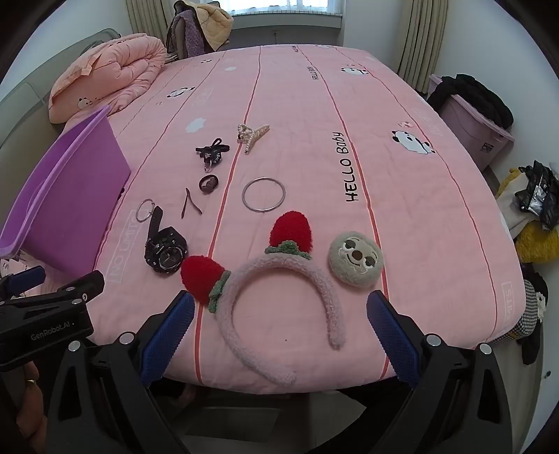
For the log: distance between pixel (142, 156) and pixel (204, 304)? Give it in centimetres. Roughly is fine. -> 45 centimetres or so.
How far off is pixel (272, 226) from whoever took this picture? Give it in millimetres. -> Somewhere near 324 millimetres.
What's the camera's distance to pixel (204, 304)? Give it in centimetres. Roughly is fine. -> Maybe 26 centimetres.
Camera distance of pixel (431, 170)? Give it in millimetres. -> About 373 millimetres.
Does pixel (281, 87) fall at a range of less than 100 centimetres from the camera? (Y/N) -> Y
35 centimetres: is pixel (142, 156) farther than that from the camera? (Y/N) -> Y
